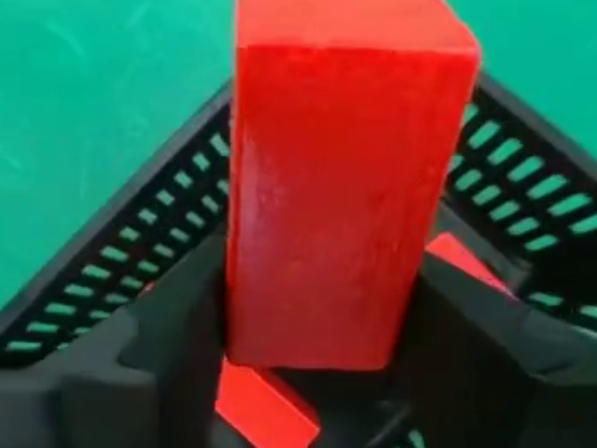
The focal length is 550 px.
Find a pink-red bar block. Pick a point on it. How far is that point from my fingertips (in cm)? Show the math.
Where the fingertips would meet: at (306, 261), depth: about 10.9 cm
Pink-red bar block: at (341, 163), depth: about 7.2 cm
Forward = object depth - fingertip depth = 7.2 - 10.9 = -3.7 cm
Right of the fingertips: about 0.1 cm
Down from the fingertips: about -1.9 cm
Distance = sqrt(forward^2 + right^2 + down^2) = sqrt((-3.7)^2 + 0.1^2 + (-1.9)^2) = 4.2 cm
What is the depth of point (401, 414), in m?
0.16
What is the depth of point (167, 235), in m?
0.15
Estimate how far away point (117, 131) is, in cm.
19.9
